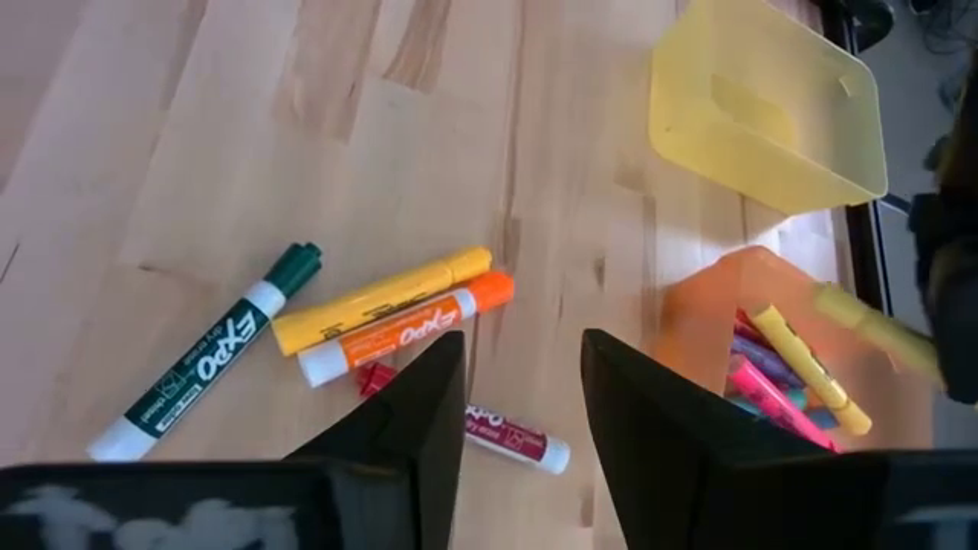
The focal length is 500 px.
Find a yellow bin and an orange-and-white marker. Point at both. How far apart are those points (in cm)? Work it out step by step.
Yellow bin: at (766, 100), depth ≈ 45.0 cm
Orange-and-white marker: at (352, 350), depth ≈ 23.4 cm
Gap across the image ≈ 37.4 cm
Depth gap = 45.0 − 23.4 = 21.6 cm
Total distance = √(gap across the image² + depth gap²) = √(37.4² + 21.6²) = 43.2 cm
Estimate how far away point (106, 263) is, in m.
0.216
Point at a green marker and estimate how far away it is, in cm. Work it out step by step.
Pixel: (150, 417)
Opposite edges: (196, 344), (223, 371)
Size in pixels = √((223 − 196)² + (371 − 344)²) = 38 px
Actual size ≈ 1.6 cm
Distance = focal length × actual size / size in pixels = 500 × 1.6 / 38 = 21.1 cm
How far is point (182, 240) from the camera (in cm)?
23.1
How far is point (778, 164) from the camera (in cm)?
35.3
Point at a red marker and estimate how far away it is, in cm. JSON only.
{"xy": [517, 442], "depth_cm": 25.9}
